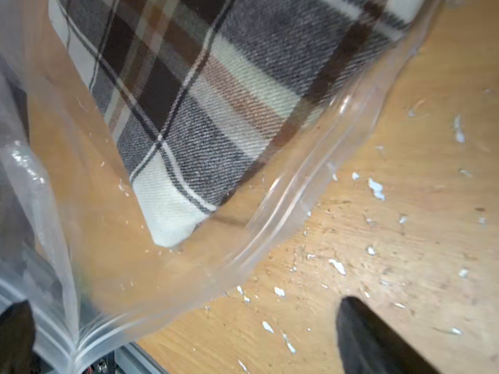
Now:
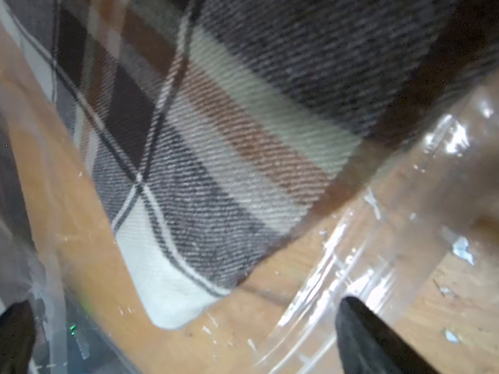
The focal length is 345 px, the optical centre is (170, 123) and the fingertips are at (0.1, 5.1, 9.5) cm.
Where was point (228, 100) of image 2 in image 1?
[231, 78]
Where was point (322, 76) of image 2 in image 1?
[283, 63]
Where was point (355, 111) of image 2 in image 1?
[298, 81]
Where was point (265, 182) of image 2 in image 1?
[247, 126]
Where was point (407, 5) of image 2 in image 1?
[325, 30]
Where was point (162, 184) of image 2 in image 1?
[178, 137]
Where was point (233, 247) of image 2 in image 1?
[222, 172]
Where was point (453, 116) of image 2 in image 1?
[344, 90]
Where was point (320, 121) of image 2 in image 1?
[280, 87]
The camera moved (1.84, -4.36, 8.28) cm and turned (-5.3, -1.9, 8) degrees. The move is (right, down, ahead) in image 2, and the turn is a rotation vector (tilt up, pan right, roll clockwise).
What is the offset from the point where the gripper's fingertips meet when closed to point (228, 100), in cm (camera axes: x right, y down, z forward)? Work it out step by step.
In image 1: (231, 78)
Lens distortion: small
With the camera's turn undone = (231, 78) rotated by (5.3, 1.9, -8) degrees = (235, 36)
Parallax in y = 36 - 100 = -64 px
Pixels from centre = 36 - 123 = -87 px
Depth = (focal length * move down - pixels from centre * move ahead) / parallax = (345 * (-4.36) - (-87) * 8.28) / (-64) = (-1504.2 - (-720.36)) / (-64) = -783.84 / (-64) = 12.2 cm
Right of the camera = (x - centre x) * depth / focal length = (228 - 170) * 12.2 / 345 = 2.1 cm
Down from the camera = (y - centre y) * depth / focal length = (100 - 123) * 12.2 / 345 = -0.8 cm
Offset = (right, down, depth) - fingertips = (2.1, -0.8, 12.2) - (0.1, 5.1, 9.5) = (2.0, -5.9, 2.7) cm
Between the fingers? no
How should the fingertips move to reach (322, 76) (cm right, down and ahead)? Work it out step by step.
In image 1: (283, 63)
Lens distortion: small
With the camera's turn undone = (283, 63) rotated by (5.3, 1.9, -8) degrees = (286, 12)
Parallax in y = 12 - 76 = -64 px
Pixels from centre = 12 - 123 = -111 px
Depth = (focal length * move down - pixels from centre * move ahead) / parallax = (345 * (-4.36) - (-111) * 8.28) / (-64) = (-1504.2 - (-919.08)) / (-64) = -585.12 / (-64) = 9.1 cm
Right of the camera = (x - centre x) * depth / focal length = (322 - 170) * 9.1 / 345 = 4.0 cm
Down from the camera = (y - centre y) * depth / focal length = (76 - 123) * 9.1 / 345 = -1.2 cm
Offset = (right, down, depth) - fingertips = (4.0, -1.2, 9.1) - (0.1, 5.1, 9.5) = (3.9, -6.3, -0.4) cm
Between the fingers? no
